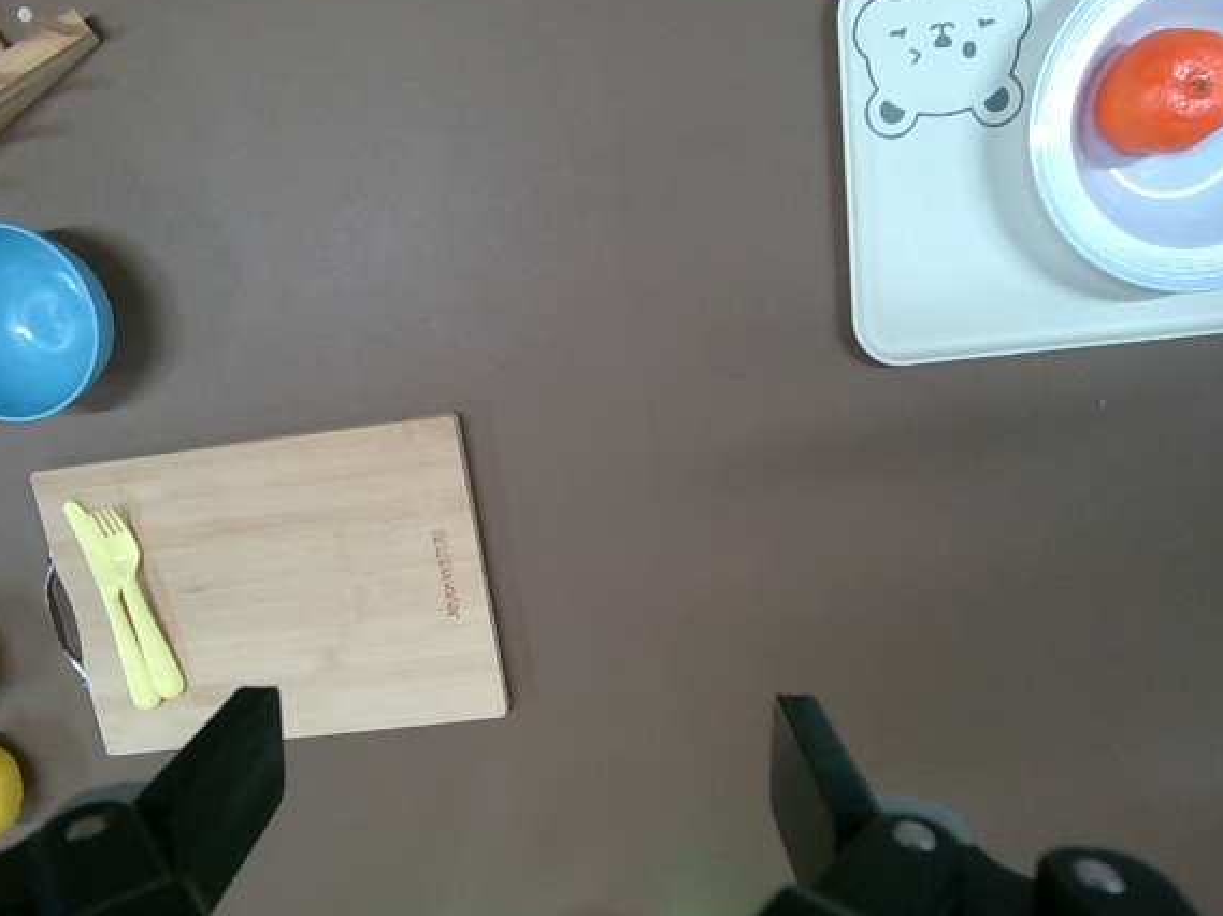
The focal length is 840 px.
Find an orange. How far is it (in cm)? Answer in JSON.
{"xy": [1172, 87], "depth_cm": 50.1}
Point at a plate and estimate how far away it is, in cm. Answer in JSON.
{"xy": [1153, 244], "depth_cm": 56.6}
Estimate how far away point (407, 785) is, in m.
0.670
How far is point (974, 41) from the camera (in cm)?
54.8
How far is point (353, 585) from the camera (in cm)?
62.7
